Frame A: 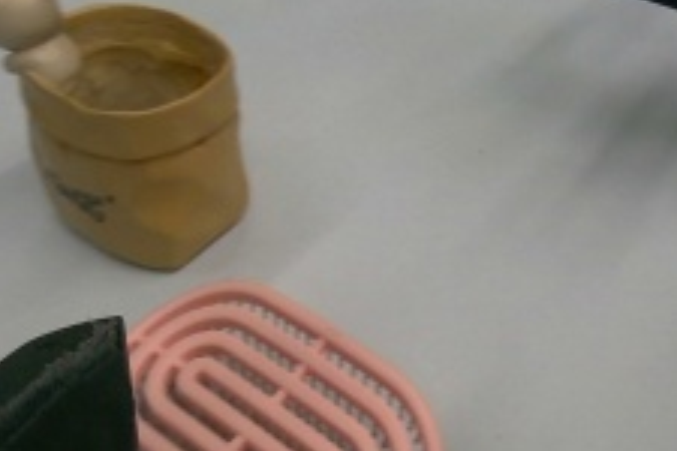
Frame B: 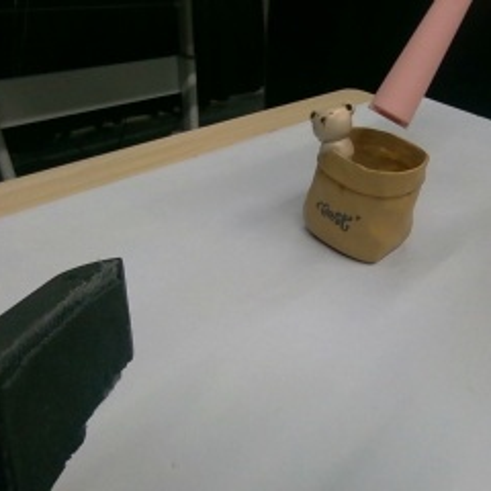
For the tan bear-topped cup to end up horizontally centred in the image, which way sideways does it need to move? Left
